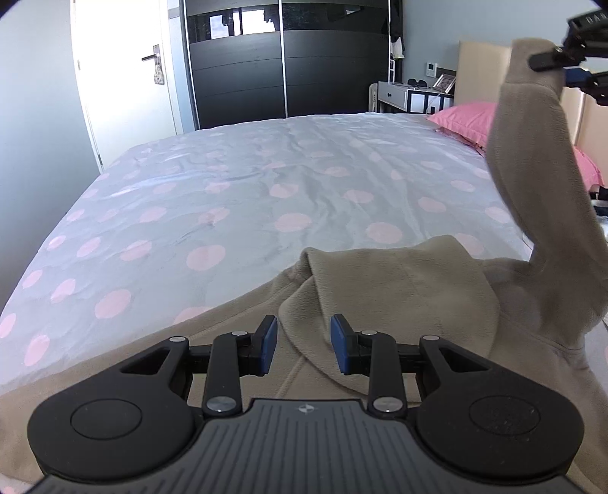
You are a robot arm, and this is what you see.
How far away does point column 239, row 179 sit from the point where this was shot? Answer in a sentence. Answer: In camera coordinates, point column 239, row 179 has a depth of 73 centimeters.
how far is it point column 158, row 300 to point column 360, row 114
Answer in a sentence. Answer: As the crow flies, point column 158, row 300 to point column 360, row 114 is 131 centimeters.
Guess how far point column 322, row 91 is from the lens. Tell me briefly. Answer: Point column 322, row 91 is at a depth of 205 centimeters.
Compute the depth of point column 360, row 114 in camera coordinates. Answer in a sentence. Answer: Relative to the camera, point column 360, row 114 sits at a depth of 132 centimeters.
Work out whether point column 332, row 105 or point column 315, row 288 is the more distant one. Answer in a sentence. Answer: Depth comparison of point column 332, row 105 and point column 315, row 288: the farther is point column 332, row 105.
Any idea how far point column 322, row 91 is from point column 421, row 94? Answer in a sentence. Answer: The Euclidean distance from point column 322, row 91 to point column 421, row 94 measures 89 centimeters.
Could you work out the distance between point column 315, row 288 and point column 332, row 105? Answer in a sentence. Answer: Measured in 3D, the distance from point column 315, row 288 to point column 332, row 105 is 220 centimeters.
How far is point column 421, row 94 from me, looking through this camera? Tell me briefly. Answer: The scene depth at point column 421, row 94 is 146 centimeters.
